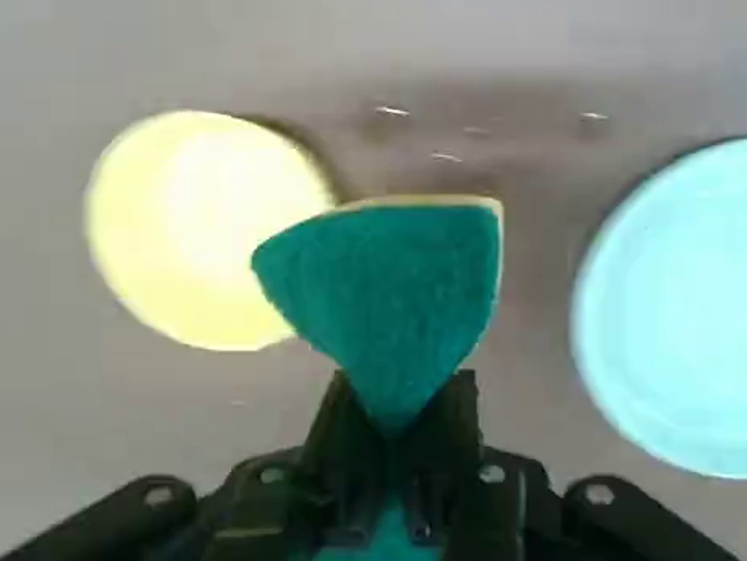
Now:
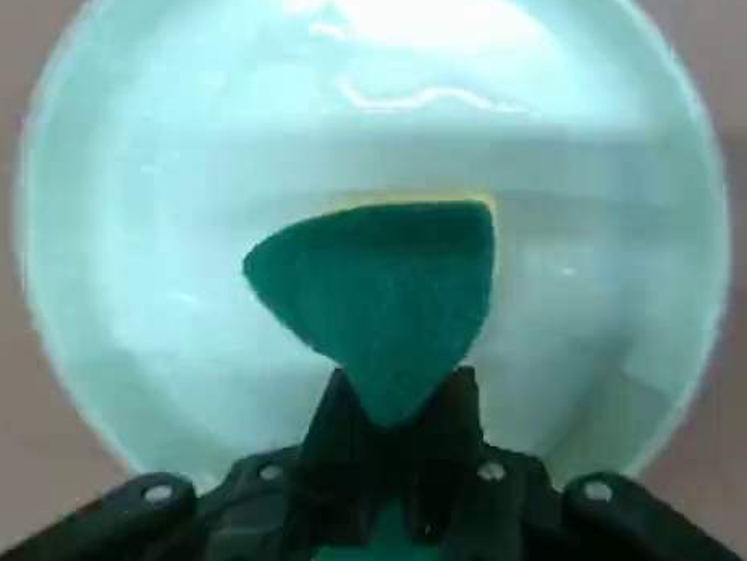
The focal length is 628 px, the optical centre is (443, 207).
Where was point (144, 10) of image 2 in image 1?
[655, 192]
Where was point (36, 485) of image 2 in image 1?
[528, 440]
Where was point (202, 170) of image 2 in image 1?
[663, 269]
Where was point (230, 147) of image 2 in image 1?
[681, 257]
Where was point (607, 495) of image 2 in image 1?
on the gripper
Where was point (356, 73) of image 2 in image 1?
out of view
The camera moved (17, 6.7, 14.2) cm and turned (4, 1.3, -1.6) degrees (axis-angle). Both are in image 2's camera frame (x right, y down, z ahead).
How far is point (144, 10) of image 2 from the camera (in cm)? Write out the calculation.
Match in image 1: (655, 192)
Lens distortion: small
Corrected for the turn = (655, 192) rotated by (-4, -1.3, 1.6) degrees = (639, 242)
Parallax in x = 639 − 144 = 495 px
Pixels from centre = 639 − 443 = 196 px
Depth = (focal length × move right − pixels from centre × move ahead) / parallax = (628 × 17 − 196 × 14.2) / 495 = (10676 − 2783.2) / 495 = 7892.8 / 495 = 15.9 cm
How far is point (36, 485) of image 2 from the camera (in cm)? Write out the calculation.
Match in image 1: (528, 440)
Lens distortion: small
Corrected for the turn = (528, 440) rotated by (-4, -1.3, 1.6) degrees = (508, 493)
Parallax in x = 508 − 36 = 472 px
Pixels from centre = 508 − 443 = 65 px
Depth = (focal length × move right − pixels from centre × move ahead) / parallax = (628 × 17 − 65 × 14.2) / 472 = (10676 − 923) / 472 = 9753 / 472 = 20.7 cm
